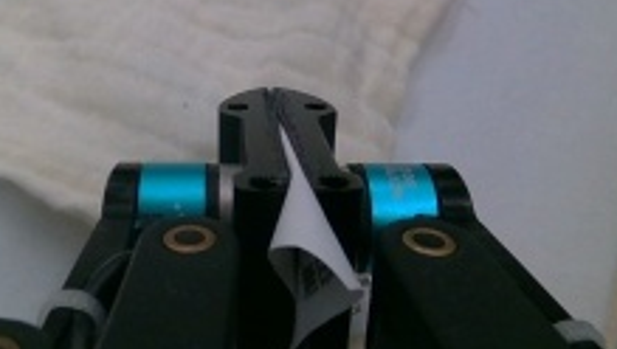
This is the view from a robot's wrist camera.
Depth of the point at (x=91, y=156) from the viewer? The camera's distance to the point at (x=91, y=156) comes out to 5.0 in.
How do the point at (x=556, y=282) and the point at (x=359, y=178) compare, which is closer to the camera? Between the point at (x=359, y=178) and the point at (x=556, y=282), the nearer to the camera turns out to be the point at (x=359, y=178).
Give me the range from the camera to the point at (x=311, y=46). Seen from the camera, the point at (x=311, y=46) lies at a depth of 5.8 in.
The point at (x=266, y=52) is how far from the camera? The estimated depth of the point at (x=266, y=52) from the camera is 5.7 in.
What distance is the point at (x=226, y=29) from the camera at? The distance from the camera to the point at (x=226, y=29) is 5.7 in.
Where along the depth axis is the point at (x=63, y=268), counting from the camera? In camera coordinates, the point at (x=63, y=268) has a depth of 4.6 in.
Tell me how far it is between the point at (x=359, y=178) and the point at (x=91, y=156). The 3D distance between the point at (x=359, y=178) and the point at (x=91, y=156) comes to 2.6 in.
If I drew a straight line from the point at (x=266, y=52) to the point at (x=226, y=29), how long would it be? The point at (x=266, y=52) and the point at (x=226, y=29) sit about 0.4 in from each other.
